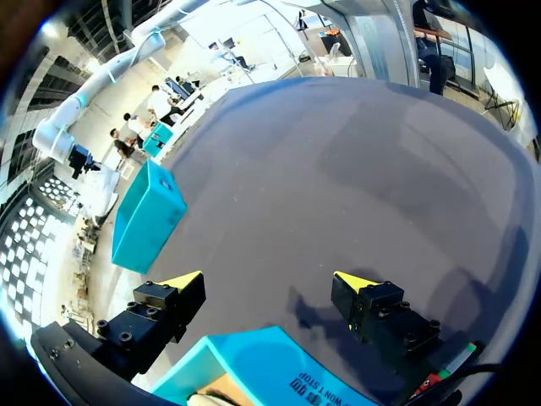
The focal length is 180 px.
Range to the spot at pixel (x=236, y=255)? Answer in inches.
Approx. 13.0 inches.
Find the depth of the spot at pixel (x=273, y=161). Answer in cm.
Approx. 40.1 centimeters.
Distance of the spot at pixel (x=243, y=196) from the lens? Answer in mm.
Approx. 397 millimeters.
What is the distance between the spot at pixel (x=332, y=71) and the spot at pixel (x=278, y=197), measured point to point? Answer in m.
Approx. 2.439 meters.
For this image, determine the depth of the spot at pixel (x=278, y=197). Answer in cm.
Approx. 34.5 centimeters.
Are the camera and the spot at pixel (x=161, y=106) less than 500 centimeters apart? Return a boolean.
True
